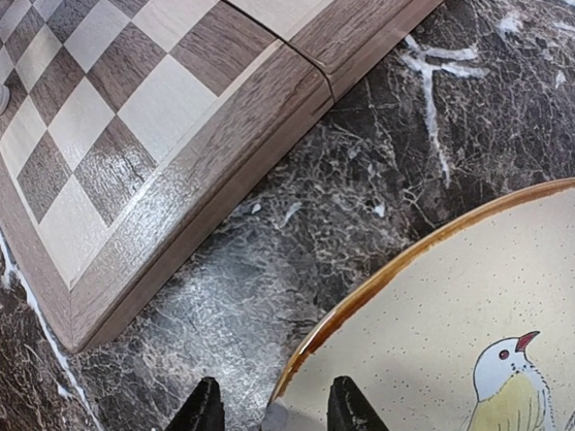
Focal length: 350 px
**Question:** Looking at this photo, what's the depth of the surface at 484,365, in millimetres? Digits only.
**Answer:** 98

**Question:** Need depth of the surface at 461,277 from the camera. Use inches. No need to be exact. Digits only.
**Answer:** 4

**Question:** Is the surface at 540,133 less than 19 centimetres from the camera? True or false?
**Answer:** true

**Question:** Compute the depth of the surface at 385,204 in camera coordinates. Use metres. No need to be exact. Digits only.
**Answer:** 0.12

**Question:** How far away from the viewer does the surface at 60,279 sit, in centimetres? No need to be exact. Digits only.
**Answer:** 12

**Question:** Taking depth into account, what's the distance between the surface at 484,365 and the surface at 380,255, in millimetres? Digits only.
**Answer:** 54

